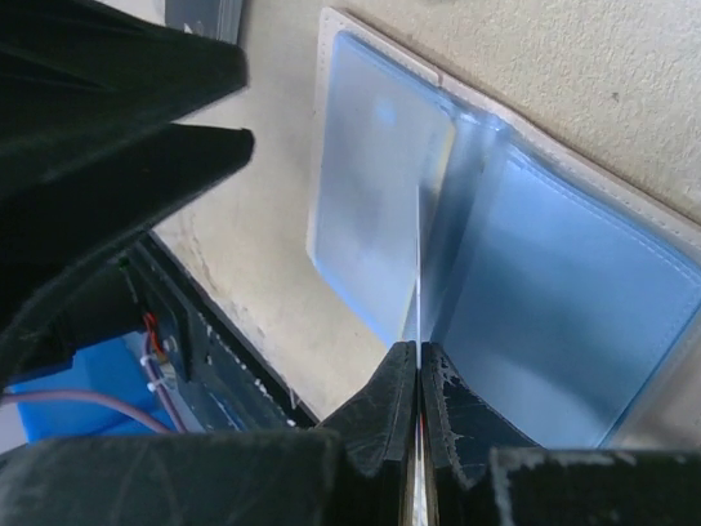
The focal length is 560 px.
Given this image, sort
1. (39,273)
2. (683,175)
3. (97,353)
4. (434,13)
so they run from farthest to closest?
(97,353)
(39,273)
(434,13)
(683,175)

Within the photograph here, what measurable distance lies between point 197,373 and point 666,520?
0.452 metres

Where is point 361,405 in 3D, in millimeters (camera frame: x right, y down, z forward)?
(2, 24, 95)

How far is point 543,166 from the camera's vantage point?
131 mm

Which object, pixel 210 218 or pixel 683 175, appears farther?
pixel 210 218

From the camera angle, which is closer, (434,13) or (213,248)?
(434,13)

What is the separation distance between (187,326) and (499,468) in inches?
17.07

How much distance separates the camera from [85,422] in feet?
1.895

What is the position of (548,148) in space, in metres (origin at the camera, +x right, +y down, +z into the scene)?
(0.048, -0.028, 0.130)

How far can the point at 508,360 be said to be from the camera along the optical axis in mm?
160

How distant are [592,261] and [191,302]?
0.353m

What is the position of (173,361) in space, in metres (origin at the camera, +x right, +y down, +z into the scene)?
(-0.142, 0.080, 0.481)

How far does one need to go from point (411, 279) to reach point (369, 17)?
83mm

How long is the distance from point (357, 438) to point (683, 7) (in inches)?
3.82

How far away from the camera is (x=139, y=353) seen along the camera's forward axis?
630mm

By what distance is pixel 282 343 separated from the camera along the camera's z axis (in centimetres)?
31.4

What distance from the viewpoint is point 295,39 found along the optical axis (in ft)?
0.699

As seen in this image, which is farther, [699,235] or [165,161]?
[165,161]

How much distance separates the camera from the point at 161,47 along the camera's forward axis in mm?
166

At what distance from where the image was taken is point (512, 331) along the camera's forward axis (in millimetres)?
155

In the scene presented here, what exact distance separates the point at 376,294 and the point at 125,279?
0.360 metres

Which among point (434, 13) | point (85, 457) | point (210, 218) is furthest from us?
point (210, 218)

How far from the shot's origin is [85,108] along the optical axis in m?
0.155
